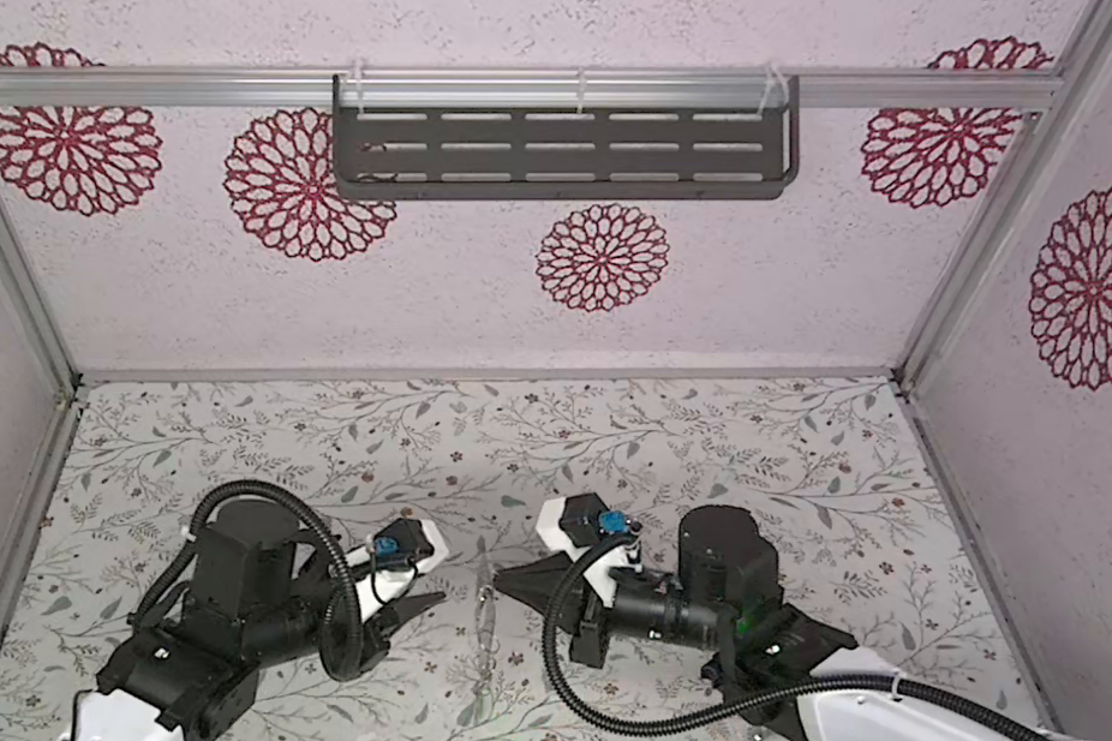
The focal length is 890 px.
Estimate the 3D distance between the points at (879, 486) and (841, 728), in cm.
62.9
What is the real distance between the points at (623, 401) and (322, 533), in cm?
74.0
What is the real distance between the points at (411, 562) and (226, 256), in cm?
57.4
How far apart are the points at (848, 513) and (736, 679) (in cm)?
54.4
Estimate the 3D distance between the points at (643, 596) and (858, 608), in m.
0.454
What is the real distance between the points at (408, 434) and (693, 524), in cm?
58.6
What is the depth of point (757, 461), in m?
1.147
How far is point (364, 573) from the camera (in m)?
0.693
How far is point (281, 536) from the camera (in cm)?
59.9
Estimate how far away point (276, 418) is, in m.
1.195
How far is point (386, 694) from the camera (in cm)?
94.7
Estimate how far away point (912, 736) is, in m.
0.537
